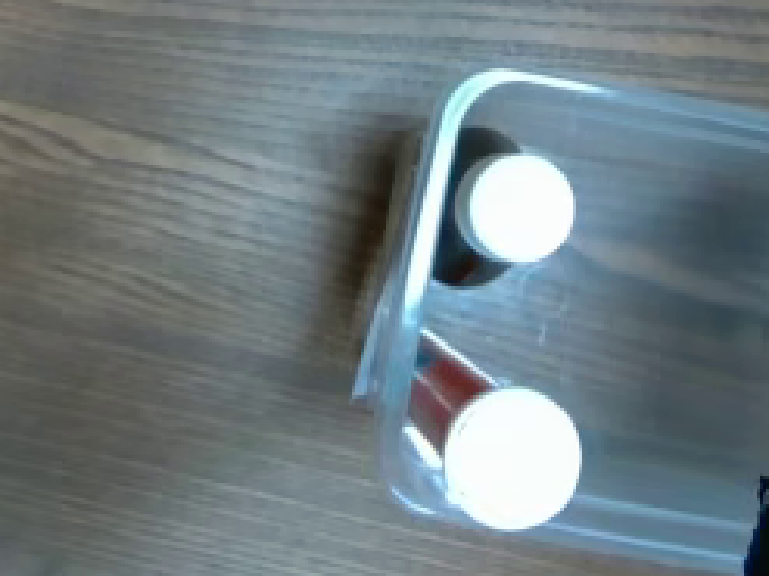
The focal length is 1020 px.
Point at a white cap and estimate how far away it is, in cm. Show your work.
Location: (515, 437)
Opposite edges: (512, 390), (512, 530)
Size in pixels = 530 - 390 = 140 px
Actual size ≈ 3.4 cm
Depth = focal length × actual size / size in pixels = 1020 × 3.4 / 140 = 24.8 cm
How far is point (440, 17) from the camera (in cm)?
39.4
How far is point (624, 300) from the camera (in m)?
0.393
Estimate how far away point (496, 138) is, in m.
0.326
